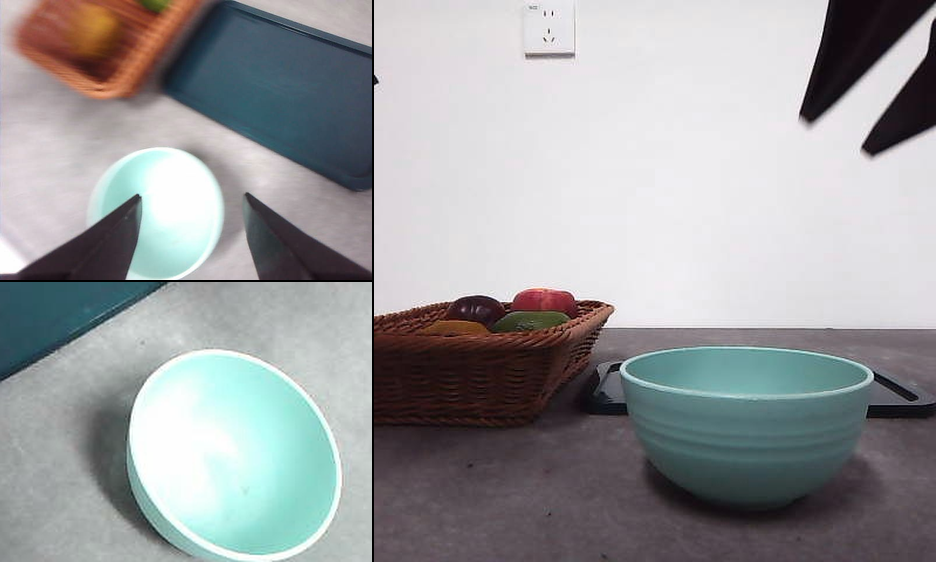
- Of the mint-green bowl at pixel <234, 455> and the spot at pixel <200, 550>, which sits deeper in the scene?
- The mint-green bowl at pixel <234, 455>.
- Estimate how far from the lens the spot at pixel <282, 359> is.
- 45.4 centimeters.
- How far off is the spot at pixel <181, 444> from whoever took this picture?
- 39.2 centimeters.
